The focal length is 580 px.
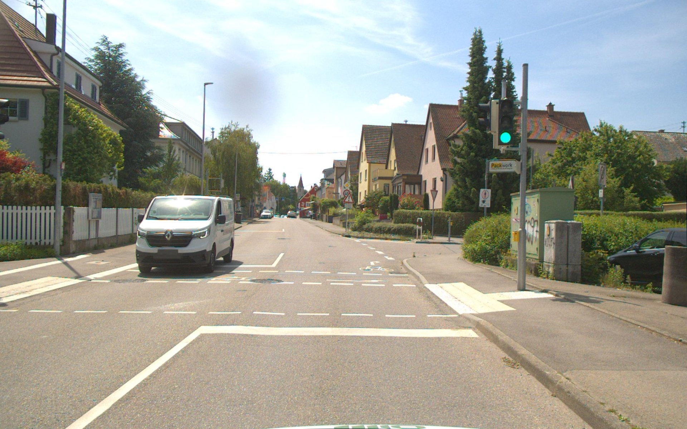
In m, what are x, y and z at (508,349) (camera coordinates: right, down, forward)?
(1.83, 1.52, 6.65)

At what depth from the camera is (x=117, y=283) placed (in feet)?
43.8

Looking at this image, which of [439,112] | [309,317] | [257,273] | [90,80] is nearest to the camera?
[309,317]

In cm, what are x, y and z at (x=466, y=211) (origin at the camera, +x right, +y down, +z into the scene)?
(762, 3, 3757)

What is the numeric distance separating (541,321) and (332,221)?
6100 centimetres

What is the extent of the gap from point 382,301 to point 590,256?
23.8 ft

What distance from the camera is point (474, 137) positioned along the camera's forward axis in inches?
1446

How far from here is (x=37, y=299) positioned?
10645 mm

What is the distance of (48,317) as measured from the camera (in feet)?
30.4

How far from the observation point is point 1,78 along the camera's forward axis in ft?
97.7

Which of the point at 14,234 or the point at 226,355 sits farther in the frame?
the point at 14,234

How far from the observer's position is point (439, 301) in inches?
426

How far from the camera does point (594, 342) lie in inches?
265

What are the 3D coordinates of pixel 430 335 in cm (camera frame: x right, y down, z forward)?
(109, 159, 773)

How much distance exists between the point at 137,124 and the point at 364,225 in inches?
817

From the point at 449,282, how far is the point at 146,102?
39.5 metres

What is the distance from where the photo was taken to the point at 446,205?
39648 mm

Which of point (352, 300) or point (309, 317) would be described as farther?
point (352, 300)

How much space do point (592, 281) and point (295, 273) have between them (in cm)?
740

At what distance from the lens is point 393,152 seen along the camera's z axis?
224 ft

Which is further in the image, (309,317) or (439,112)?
(439,112)

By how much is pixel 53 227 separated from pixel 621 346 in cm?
1572

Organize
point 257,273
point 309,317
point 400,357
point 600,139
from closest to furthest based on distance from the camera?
point 400,357 < point 309,317 < point 257,273 < point 600,139
